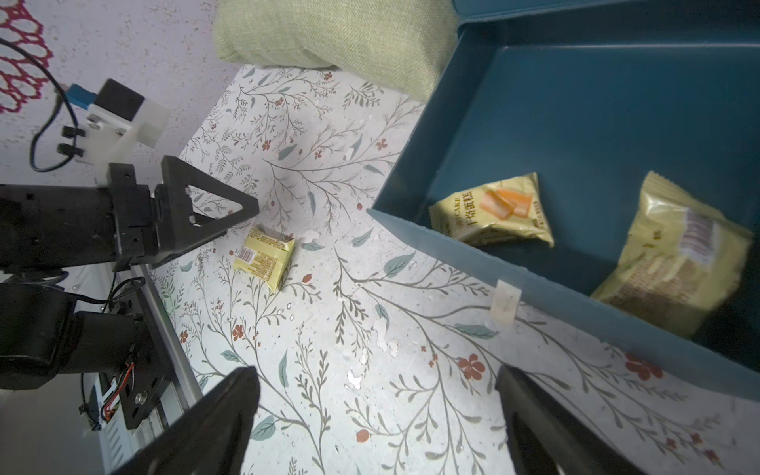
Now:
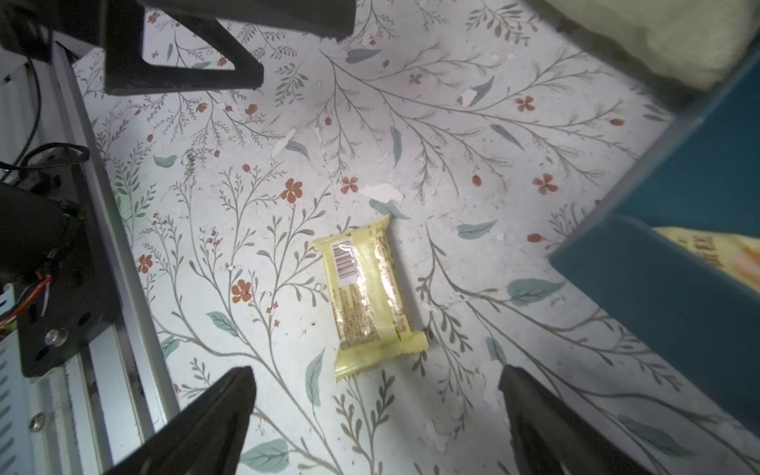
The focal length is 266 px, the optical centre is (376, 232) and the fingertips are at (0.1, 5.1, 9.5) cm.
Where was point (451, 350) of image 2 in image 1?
[356, 322]
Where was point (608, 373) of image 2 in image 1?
[446, 300]
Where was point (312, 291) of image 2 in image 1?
[276, 316]
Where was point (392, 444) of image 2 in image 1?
[330, 394]
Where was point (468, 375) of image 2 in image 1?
[368, 334]
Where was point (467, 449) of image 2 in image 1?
[372, 380]
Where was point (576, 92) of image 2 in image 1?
[410, 123]
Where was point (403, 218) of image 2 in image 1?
[321, 248]
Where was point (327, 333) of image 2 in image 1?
[287, 338]
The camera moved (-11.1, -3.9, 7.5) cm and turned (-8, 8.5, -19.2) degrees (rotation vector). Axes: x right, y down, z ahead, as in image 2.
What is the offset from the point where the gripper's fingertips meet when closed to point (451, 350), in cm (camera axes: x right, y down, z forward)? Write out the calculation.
In image 1: (356, 322)
Lens distortion: small
With the camera's turn undone = (356, 322) rotated by (8, -8.5, 19.2) degrees = (295, 267)
Disparity in x = 295 - 451 = -156 px
Pixels from centre = 295 - 376 = -81 px
Depth = (focal length * move right - pixels from centre * move ahead) / disparity = (266 * (-11.1) - (-81) * 7.5) / (-156) = (-2952.6 - (-607.5)) / (-156) = -2345.1 / (-156) = 15.0 cm
Right of the camera ~ 4.2 cm
Down from the camera ~ 6.2 cm
From the fingertips = (right, down, depth) - fingertips = (4.2, 6.2, 15.0) - (0.1, 5.1, 9.5) = (4.1, 1.1, 5.5) cm
If I closed now, would that point be between the fingertips? no
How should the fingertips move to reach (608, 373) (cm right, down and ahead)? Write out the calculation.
In image 1: (446, 300)
Lens distortion: small
With the camera's turn undone = (446, 300) rotated by (8, -8.5, 19.2) degrees = (386, 273)
Disparity in x = 386 - 608 = -222 px
Pixels from centre = 386 - 376 = 10 px
Depth = (focal length * move right - pixels from centre * move ahead) / disparity = (266 * (-11.1) - 10 * 7.5) / (-222) = (-2952.6 - 75) / (-222) = -3027.6 / (-222) = 13.6 cm
Right of the camera ~ 11.9 cm
Down from the camera ~ 6.7 cm
From the fingertips = (right, down, depth) - fingertips = (11.9, 6.7, 13.6) - (0.1, 5.1, 9.5) = (11.8, 1.6, 4.1) cm
If I closed now, would that point be between the fingertips? no
